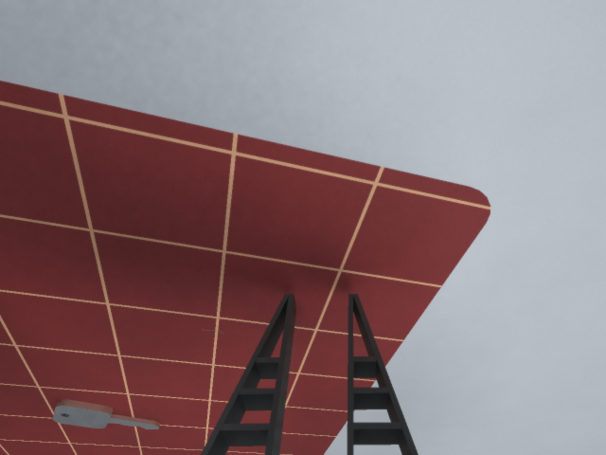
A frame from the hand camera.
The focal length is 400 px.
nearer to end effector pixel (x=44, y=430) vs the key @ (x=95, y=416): The key @ (x=95, y=416)
